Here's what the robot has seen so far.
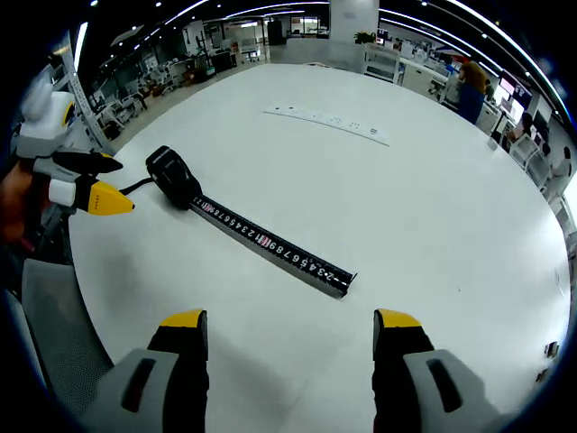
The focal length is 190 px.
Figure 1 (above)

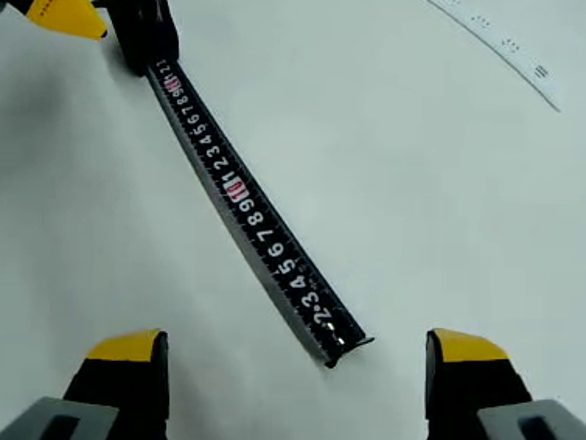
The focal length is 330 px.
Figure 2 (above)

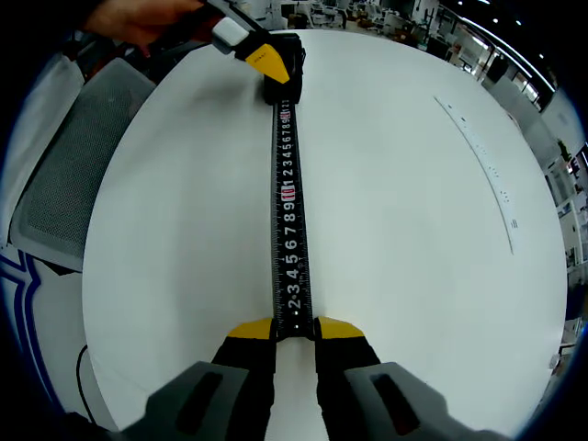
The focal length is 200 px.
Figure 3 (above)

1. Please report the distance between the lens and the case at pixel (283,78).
About 151 millimetres.
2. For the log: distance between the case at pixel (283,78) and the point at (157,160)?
About 172 millimetres.
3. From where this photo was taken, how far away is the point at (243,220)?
About 153 millimetres.
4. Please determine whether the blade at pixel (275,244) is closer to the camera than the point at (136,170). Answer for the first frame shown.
Yep.
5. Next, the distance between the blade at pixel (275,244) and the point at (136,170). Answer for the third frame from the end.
About 402 millimetres.
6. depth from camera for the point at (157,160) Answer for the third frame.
About 181 millimetres.
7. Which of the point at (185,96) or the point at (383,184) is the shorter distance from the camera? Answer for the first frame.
The point at (383,184).
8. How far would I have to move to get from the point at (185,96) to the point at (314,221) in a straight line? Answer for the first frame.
About 4029 millimetres.
